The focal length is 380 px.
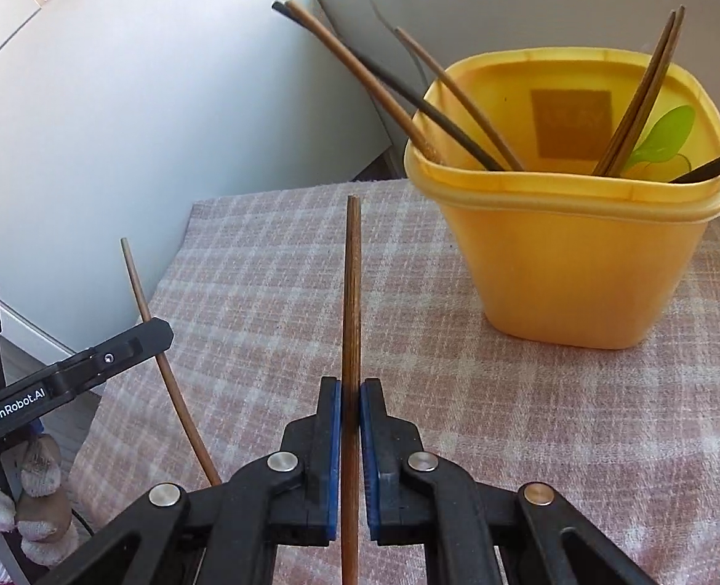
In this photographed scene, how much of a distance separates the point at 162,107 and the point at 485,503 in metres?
0.500

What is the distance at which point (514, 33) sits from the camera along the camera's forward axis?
27.9 centimetres

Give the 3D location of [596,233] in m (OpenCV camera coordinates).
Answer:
(0.084, -0.020, 0.114)

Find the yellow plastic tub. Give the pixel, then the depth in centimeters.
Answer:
(575, 242), 12.3 centimeters

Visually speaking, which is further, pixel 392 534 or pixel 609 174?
pixel 609 174

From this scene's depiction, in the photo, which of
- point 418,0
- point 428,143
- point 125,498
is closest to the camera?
point 428,143

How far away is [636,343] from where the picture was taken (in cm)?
17.9

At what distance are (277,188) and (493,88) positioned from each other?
423 mm

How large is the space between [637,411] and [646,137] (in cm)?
15.0

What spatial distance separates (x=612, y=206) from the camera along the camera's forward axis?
3.82 inches

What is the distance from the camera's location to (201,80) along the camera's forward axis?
1.309 feet

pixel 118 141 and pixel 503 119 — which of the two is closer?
pixel 503 119

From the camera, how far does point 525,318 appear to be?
0.195 m

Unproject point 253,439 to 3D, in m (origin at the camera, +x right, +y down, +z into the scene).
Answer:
(-0.079, 0.110, 0.259)

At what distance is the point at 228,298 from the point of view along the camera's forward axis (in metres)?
0.359

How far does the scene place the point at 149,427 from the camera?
0.306 metres

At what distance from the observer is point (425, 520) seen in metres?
0.066

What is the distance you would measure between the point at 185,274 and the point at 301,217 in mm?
162

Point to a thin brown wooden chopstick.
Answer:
[353,290]
